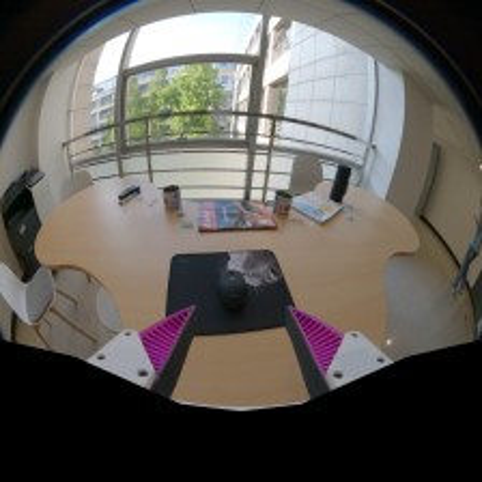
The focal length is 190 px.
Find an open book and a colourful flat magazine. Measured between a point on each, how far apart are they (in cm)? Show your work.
Open book: at (319, 209), depth ~ 79.5 cm
Colourful flat magazine: at (235, 214), depth ~ 71.3 cm
Gap across the image ~ 37.8 cm
Depth gap = 79.5 - 71.3 = 8.2 cm
Total distance = sqrt(gap across the image**2 + depth gap**2) = sqrt(37.8**2 + 8.2**2) = 38.7 cm
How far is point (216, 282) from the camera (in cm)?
45.4
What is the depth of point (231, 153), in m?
1.855
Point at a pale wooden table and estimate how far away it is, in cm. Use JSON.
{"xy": [130, 254], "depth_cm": 50.1}
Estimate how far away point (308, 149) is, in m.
1.906
